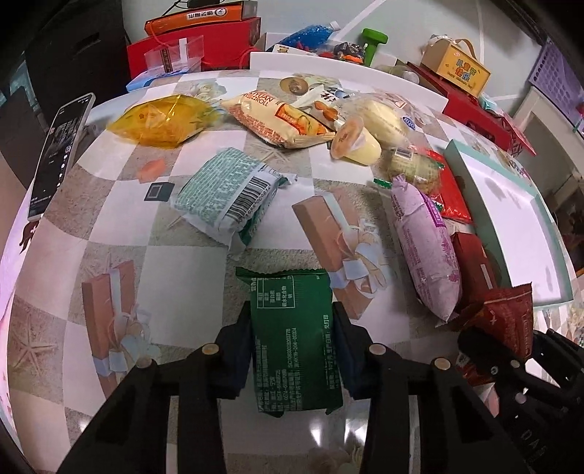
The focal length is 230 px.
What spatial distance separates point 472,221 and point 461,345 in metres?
0.155

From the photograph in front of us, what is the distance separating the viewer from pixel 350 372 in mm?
74

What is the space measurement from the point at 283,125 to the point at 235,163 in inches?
2.67

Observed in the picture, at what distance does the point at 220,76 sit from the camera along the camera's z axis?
0.803 feet

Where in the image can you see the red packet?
[507,317]

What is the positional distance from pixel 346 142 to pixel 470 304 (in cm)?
16.6

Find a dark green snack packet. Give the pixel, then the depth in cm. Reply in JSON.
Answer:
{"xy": [296, 339], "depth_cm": 9.9}

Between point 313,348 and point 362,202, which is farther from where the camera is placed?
point 362,202

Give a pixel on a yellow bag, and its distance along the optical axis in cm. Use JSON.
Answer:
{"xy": [164, 120], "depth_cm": 15.4}

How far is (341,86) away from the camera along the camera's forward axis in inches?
10.57

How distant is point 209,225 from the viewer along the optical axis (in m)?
0.128

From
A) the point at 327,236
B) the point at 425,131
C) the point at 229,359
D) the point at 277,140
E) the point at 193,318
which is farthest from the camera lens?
the point at 425,131

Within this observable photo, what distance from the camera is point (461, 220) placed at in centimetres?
18.0

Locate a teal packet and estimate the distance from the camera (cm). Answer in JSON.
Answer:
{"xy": [226, 197], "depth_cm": 13.0}

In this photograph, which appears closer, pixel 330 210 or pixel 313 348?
pixel 313 348

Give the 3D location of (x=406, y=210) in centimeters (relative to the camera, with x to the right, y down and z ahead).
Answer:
(7.7, -2.7, 13.4)

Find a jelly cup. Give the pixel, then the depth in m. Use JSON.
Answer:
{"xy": [356, 144], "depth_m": 0.166}

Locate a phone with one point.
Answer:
[58, 153]

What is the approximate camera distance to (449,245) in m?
0.118

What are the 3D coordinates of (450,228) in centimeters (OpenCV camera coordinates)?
(15.9, -2.2, 18.2)

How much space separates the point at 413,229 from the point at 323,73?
0.345 metres

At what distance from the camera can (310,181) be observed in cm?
18.0

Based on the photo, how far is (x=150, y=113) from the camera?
5.88 inches
